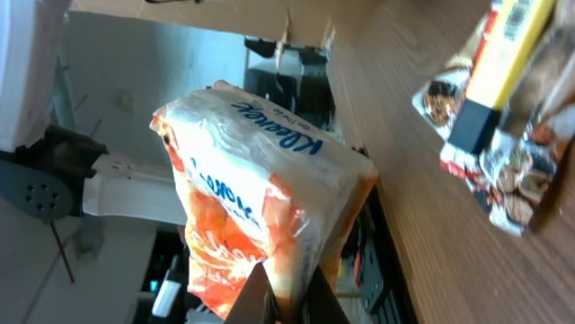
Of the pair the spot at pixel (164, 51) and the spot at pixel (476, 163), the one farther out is the spot at pixel (164, 51).
